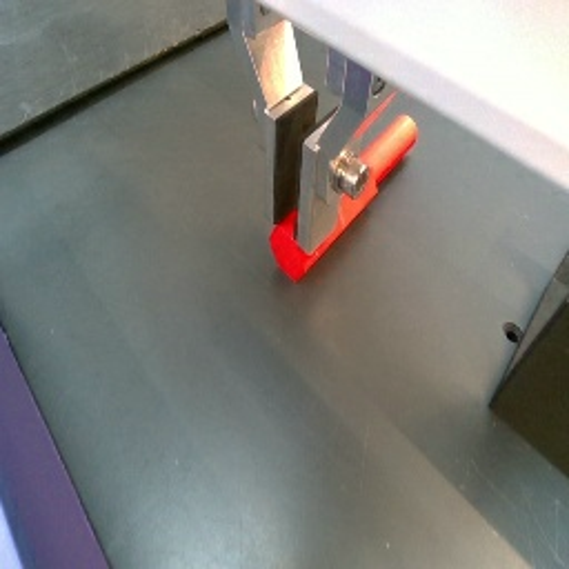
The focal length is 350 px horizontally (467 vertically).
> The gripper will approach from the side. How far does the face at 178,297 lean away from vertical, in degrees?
90
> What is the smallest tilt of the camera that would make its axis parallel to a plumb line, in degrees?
40
